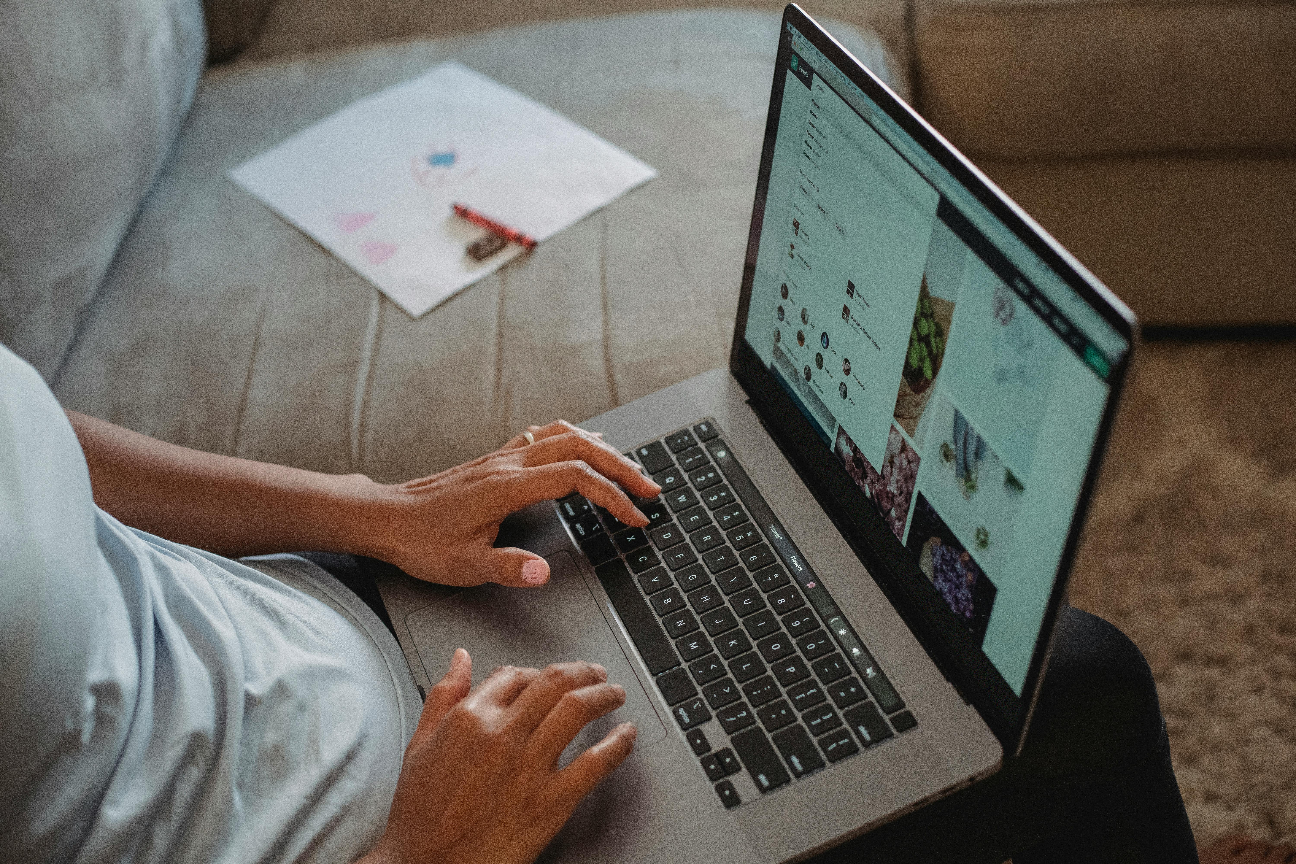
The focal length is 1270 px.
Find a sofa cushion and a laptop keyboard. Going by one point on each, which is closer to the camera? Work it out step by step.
Sofa cushion: pixel (495, 341), depth ≈ 100.9 cm
Laptop keyboard: pixel (736, 622), depth ≈ 77.4 cm
Depths: 77.4 < 100.9
Closer to the camera: laptop keyboard
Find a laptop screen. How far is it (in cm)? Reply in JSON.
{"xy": [924, 358], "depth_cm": 70.1}
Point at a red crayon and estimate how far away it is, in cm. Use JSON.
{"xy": [494, 226], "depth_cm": 107.8}
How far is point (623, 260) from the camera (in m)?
1.054
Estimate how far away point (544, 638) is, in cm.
78.8
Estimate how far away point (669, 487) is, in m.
0.842
